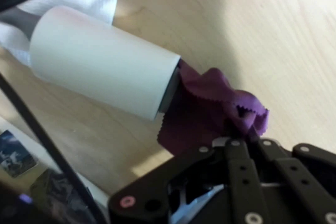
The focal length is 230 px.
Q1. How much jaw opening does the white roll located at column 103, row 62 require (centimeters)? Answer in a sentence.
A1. Side to side, the width of the white roll located at column 103, row 62 is about 6.2 centimeters.

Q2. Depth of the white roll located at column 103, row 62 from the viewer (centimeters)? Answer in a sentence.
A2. Seen from the camera, the white roll located at column 103, row 62 lies at a depth of 17.3 centimeters.

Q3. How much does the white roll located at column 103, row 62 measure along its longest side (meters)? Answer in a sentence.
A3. Taking its longest dimension, the white roll located at column 103, row 62 measures about 0.107 meters.

